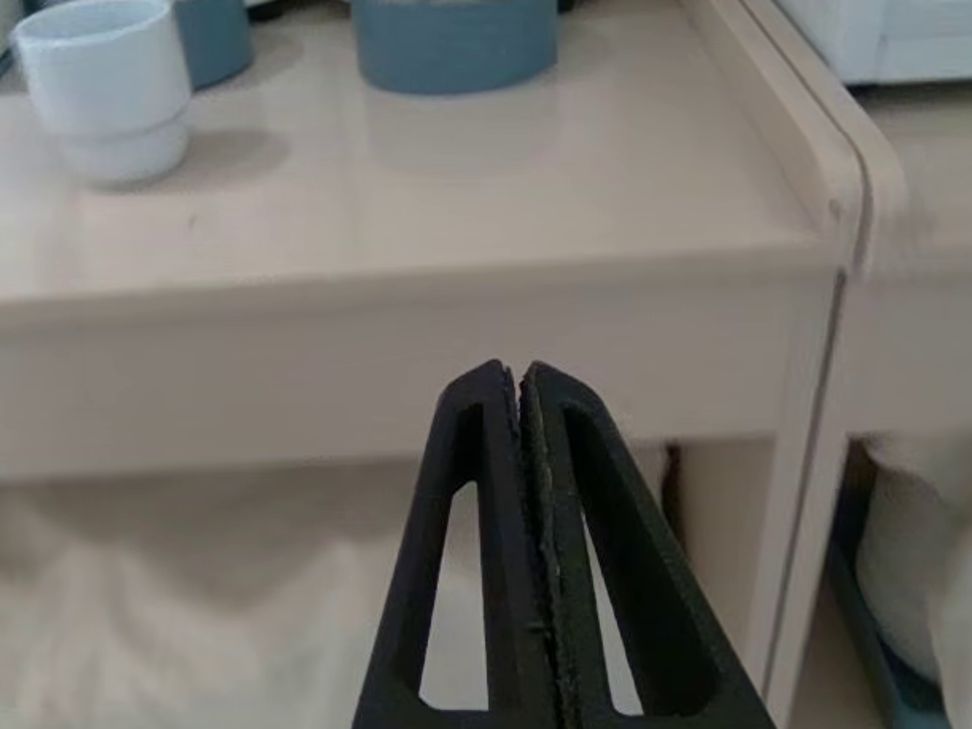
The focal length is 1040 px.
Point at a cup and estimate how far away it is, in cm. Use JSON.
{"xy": [99, 46], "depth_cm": 46.2}
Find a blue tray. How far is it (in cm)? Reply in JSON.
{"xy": [905, 694], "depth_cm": 78.2}
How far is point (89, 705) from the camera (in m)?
0.745
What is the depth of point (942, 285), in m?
0.424
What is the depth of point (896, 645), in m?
0.802
